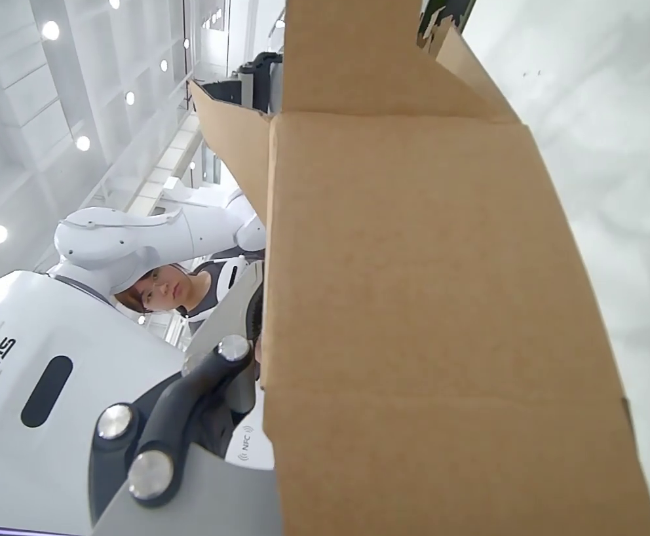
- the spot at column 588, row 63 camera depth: 10.5 in
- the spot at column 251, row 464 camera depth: 14.1 in
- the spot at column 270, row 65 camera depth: 8.3 in
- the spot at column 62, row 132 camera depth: 147.3 in
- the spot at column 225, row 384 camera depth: 3.0 in
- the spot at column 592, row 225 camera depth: 10.1 in
